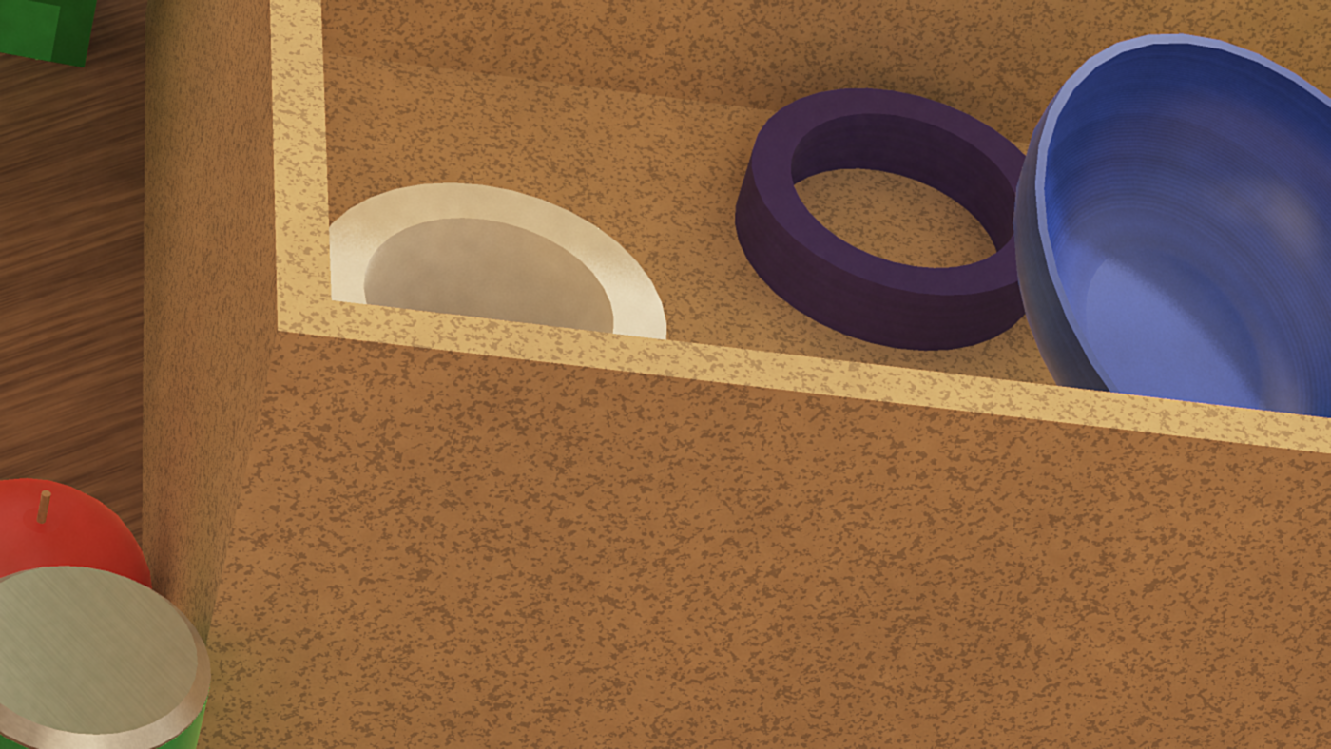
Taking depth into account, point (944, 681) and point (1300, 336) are 0.7 ft apart.
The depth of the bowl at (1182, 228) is 4.7 ft.
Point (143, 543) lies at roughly 4.7 ft from the camera.
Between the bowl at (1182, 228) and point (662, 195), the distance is 0.7 ft.
